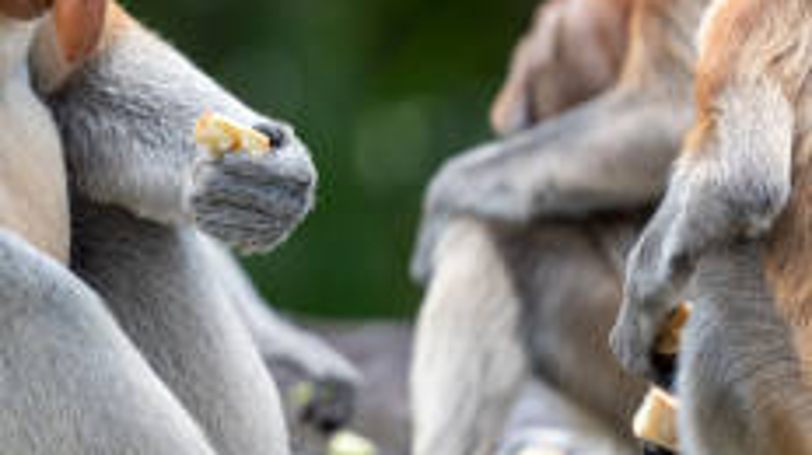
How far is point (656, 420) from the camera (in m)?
9.656
